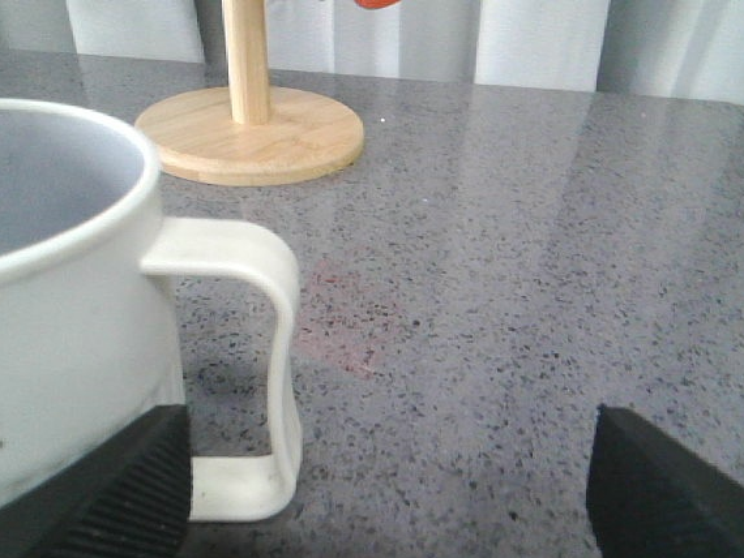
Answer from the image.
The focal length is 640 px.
Input: Sideways distance, fingertips to the cup seen at (x=69, y=299)?
Output: 0.054 m to the left
Input: wrist camera: gripper needs up or down to point at the cup seen at (x=69, y=299)?
Output: Up
